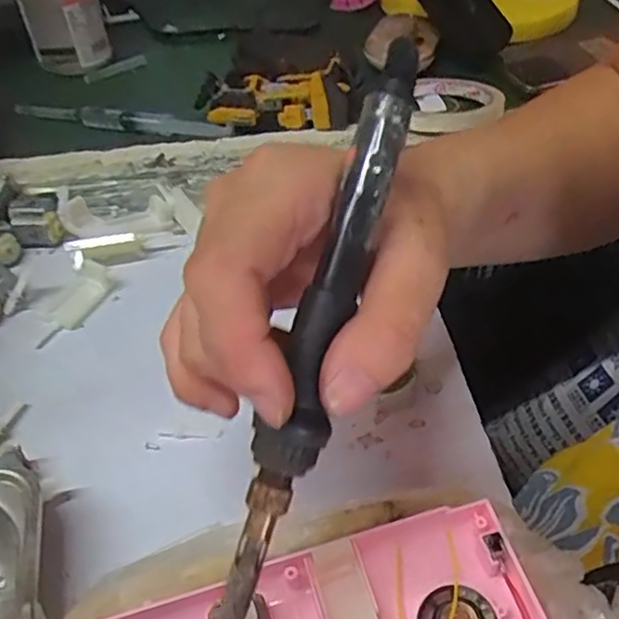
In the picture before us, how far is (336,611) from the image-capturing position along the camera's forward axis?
0.230m

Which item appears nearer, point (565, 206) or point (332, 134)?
point (565, 206)

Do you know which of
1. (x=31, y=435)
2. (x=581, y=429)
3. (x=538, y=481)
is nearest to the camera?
(x=31, y=435)

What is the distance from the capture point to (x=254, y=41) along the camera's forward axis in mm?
609

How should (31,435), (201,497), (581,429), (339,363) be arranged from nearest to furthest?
(339,363), (201,497), (31,435), (581,429)

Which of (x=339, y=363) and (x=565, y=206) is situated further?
(x=565, y=206)

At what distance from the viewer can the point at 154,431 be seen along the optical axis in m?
0.331

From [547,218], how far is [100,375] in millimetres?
245

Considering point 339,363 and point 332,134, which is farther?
point 332,134

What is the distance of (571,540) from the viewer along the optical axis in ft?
1.134

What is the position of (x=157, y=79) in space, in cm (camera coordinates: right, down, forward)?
(-13.5, -20.5, 61.4)

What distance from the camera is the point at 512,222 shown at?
30.1 centimetres

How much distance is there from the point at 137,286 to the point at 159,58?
29.3 centimetres

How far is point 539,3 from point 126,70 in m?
0.390

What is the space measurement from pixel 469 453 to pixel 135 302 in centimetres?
21.4

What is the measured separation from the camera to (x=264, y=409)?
0.578ft

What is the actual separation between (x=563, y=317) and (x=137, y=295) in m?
0.670

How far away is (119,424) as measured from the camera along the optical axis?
33.7 cm

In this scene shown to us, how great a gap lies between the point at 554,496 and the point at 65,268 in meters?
0.325

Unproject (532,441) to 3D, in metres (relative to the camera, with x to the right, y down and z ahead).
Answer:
(0.312, 0.185, 0.898)

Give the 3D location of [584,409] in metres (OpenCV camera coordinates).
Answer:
(0.359, 0.131, 0.837)

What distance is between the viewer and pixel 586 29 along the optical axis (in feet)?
2.010

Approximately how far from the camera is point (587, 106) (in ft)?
1.106
